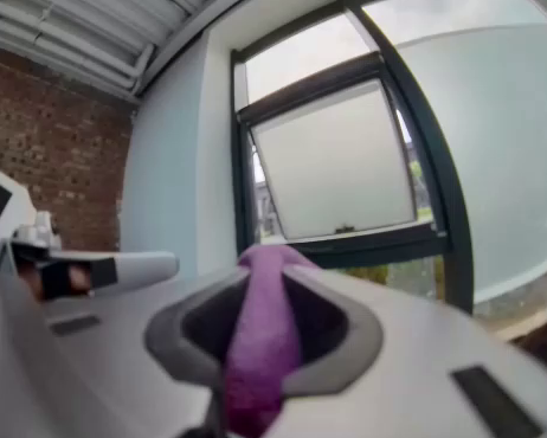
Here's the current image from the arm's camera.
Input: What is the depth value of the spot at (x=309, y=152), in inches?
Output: Roughly 35.6 in.
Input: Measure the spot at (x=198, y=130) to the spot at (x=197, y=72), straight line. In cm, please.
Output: Roughly 44.5 cm.
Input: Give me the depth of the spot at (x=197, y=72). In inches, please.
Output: Roughly 29.3 in.
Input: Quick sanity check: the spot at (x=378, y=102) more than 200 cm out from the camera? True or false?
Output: False.
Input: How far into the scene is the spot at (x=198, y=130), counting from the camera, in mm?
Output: Roughly 687 mm.
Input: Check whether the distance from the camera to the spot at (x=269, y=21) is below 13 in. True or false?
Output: False.
